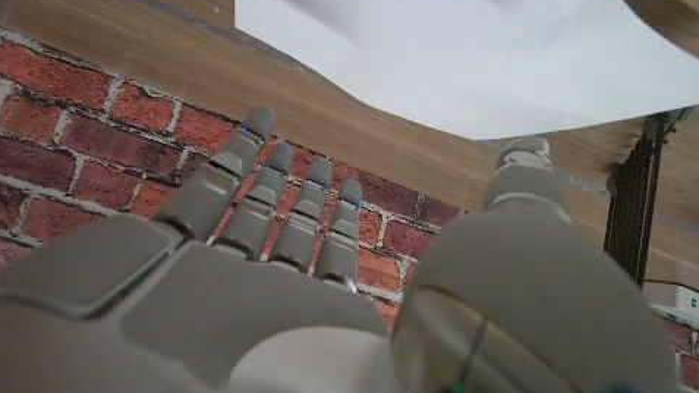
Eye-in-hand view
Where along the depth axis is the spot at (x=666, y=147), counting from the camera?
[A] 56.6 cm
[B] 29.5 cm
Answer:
[B] 29.5 cm
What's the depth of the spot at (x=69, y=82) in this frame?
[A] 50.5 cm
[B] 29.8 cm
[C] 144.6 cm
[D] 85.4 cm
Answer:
[A] 50.5 cm
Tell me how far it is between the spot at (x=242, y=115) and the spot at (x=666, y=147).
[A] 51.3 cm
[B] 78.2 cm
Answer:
[A] 51.3 cm
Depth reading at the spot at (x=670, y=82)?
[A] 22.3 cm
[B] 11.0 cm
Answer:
[A] 22.3 cm
